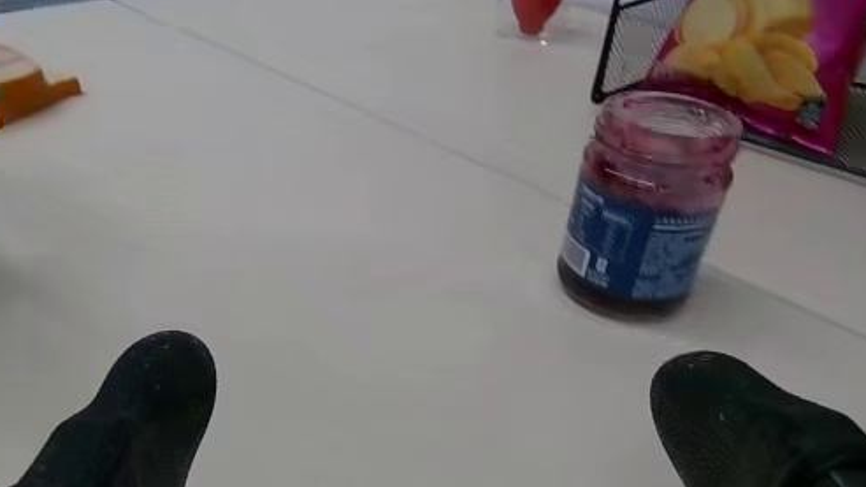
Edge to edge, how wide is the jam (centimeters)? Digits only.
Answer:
5.5
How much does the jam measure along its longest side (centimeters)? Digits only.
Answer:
8.9
